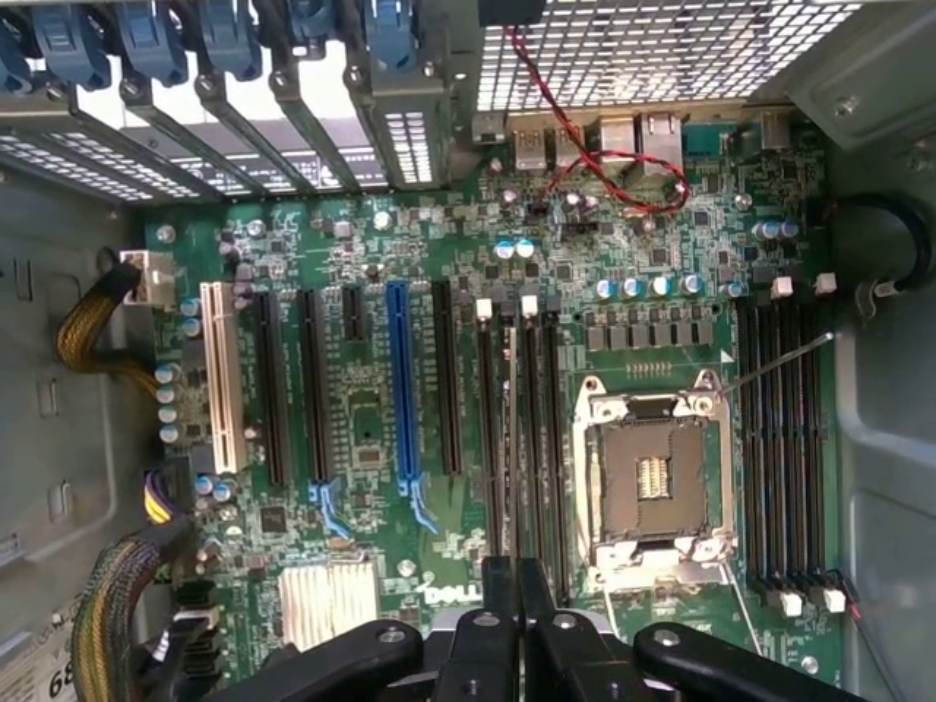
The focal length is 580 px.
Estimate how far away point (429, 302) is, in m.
0.27
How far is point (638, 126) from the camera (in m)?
0.24
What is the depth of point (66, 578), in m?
0.21
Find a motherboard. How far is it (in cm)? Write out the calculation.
Pixel: (420, 383)
Endpoints: (163, 425), (832, 400)
Apparent size = sqrt((832 - 163)**2 + (425 - 400)**2) = 669 px
Physical size ~ 32.0 cm
Distance from the camera = focal length * physical size / apparent size = 580 * 32.0 / 669 = 27.7 cm
